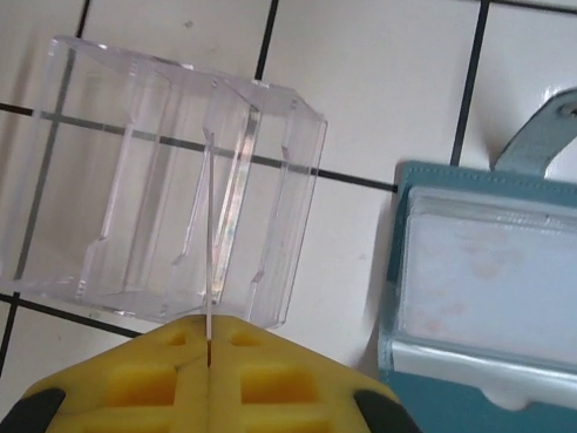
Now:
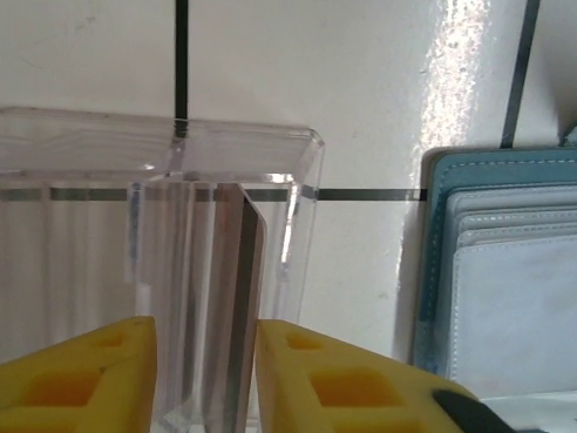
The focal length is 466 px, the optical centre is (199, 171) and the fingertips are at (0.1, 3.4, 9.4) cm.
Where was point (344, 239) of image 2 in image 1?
[338, 209]
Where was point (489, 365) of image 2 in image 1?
[431, 312]
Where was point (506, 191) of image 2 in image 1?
[449, 191]
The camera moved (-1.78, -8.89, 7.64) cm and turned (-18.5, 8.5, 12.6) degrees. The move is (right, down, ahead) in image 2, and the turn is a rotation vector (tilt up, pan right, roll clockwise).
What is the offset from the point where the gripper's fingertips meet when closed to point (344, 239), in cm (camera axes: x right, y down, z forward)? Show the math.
Match in image 1: (338, 209)
Lens distortion: small
Without the rotation = (338, 209) rotated by (18.5, -8.5, -12.6) degrees = (257, 34)
Disparity in y = 34 - 239 = -205 px
Pixels from centre = 34 - 171 = -137 px
Depth = (focal length * move down - pixels from centre * move ahead) / disparity = (466 * (-8.89) - (-137) * 7.64) / (-205) = (-4142.74 - (-1046.68)) / (-205) = -3096.06 / (-205) = 15.1 cm
Right of the camera = (x - centre x) * depth / focal length = (344 - 199) * 15.1 / 466 = 4.7 cm
Down from the camera = (y - centre y) * depth / focal length = (239 - 171) * 15.1 / 466 = 2.2 cm
Offset = (right, down, depth) - fingertips = (4.7, 2.2, 15.1) - (0.1, 3.4, 9.4) = (4.6, -1.2, 5.7) cm
Between the fingers? no
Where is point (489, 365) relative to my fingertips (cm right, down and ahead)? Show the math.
Match in image 1: (431, 312)
Lens distortion: small
Without the rotation = (431, 312) rotated by (18.5, -8.5, -12.6) degrees = (352, 113)
Disparity in y = 113 - 365 = -252 px
Pixels from centre = 113 - 171 = -58 px
Depth = (focal length * move down - pixels from centre * move ahead) / disparity = (466 * (-8.89) - (-58) * 7.64) / (-252) = (-4142.74 - (-443.12)) / (-252) = -3699.62 / (-252) = 14.7 cm
Right of the camera: about 9.3 cm
Down from the camera: about 6.2 cm
Offset = (right, down, depth) - fingertips = (9.3, 6.2, 14.7) - (0.1, 3.4, 9.4) = (9.2, 2.8, 5.3) cm
Between the fingers? no
